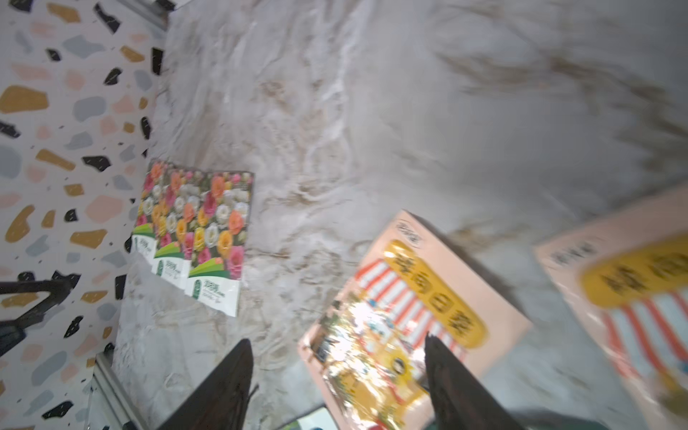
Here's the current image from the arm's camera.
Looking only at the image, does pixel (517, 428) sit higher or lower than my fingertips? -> Lower
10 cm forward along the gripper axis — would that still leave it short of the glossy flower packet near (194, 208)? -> Yes
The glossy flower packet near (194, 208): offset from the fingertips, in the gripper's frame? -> 22.7 cm left, 7.3 cm down and 27.3 cm forward
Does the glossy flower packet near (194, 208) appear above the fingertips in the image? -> Yes
